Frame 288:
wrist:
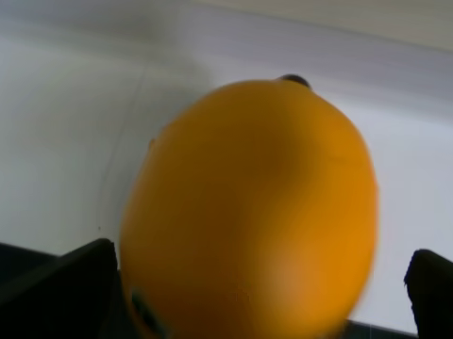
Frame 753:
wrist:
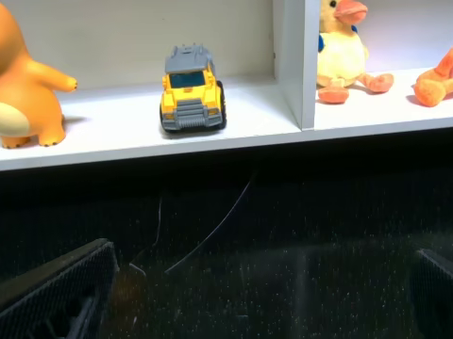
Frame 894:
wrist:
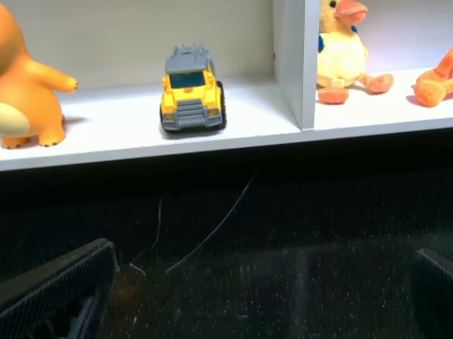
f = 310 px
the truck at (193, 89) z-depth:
28.5 centimeters
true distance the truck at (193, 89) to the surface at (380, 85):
21.9 centimeters
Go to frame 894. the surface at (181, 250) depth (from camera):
30.5 centimeters
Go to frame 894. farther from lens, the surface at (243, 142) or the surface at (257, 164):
the surface at (257, 164)
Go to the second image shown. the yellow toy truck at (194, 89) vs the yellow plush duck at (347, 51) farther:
the yellow plush duck
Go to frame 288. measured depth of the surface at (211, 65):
22.8 centimeters
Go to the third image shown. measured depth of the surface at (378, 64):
42.4 centimeters
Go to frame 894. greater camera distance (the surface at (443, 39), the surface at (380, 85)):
the surface at (443, 39)
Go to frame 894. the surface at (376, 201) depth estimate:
33.6 centimeters
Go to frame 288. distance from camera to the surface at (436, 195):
18.9 centimeters
